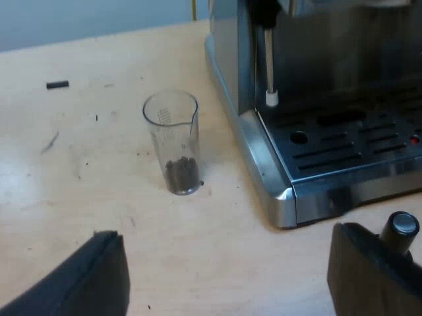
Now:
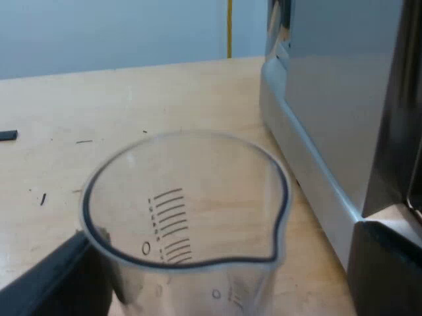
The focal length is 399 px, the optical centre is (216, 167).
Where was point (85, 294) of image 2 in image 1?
on the gripper
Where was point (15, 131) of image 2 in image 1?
[67, 81]
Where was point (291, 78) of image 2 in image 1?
[215, 51]
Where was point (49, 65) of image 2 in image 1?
[49, 15]
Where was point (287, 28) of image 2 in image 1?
[215, 21]
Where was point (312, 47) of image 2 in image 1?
[220, 41]
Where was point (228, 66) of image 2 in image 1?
[188, 28]
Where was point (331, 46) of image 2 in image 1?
[225, 44]
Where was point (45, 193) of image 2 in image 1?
[96, 114]
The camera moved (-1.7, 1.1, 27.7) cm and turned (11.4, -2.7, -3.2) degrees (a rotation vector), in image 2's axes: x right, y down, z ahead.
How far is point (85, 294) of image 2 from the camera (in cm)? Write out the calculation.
Same point in image 1: it moves with the camera, so can't triangulate
Estimated depth ≈ 10.3 cm
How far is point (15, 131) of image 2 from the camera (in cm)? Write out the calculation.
Same point in image 1: (67, 81)
Lens distortion: small
Without the rotation = (67, 81) rotated by (-11.4, 2.7, 3.2) degrees = (94, 155)
Shift in x = 94 - 15 = 79 px
Pixels from centre = 94 - 216 = -122 px
Depth = (focal length · move right - pixels from centre · move ahead) / shift = (399 · (-1.7) - (-122) · 27.7) / 79 = (-678.3 - (-3379.4)) / 79 = 2701.1 / 79 = 34.2 cm
